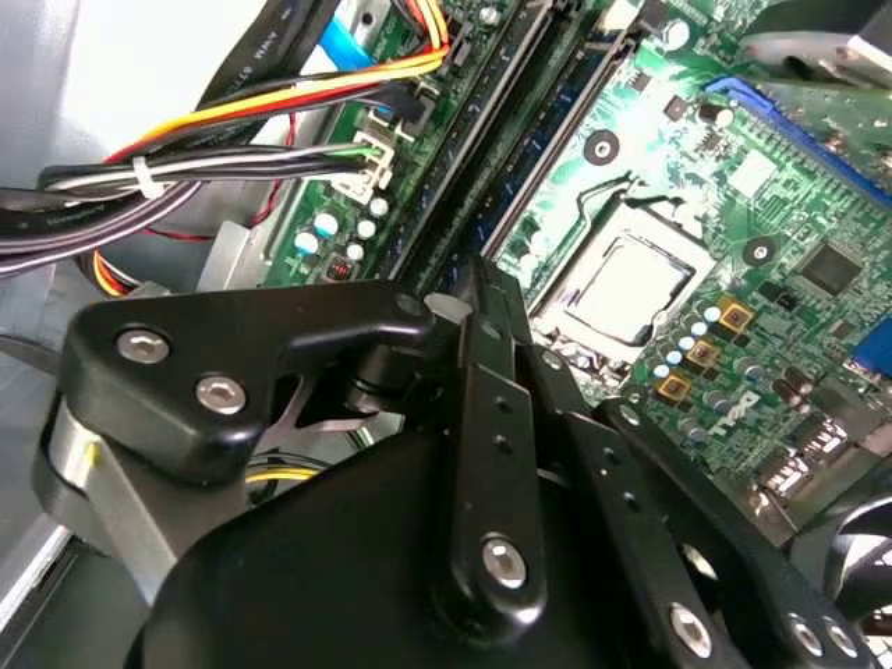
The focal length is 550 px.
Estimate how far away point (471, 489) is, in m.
0.073
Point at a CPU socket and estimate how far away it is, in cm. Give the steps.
Position in the image: (630, 278)
Edge pixels: (578, 342), (673, 225)
Size in the image = √((673 − 578)² + (342 − 225)²) = 151 px
True size ≈ 5.4 cm
Depth = focal length × true size / size in the image = 550 × 5.4 / 151 = 19.7 cm
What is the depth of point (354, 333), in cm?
10.3
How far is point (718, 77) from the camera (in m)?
0.172
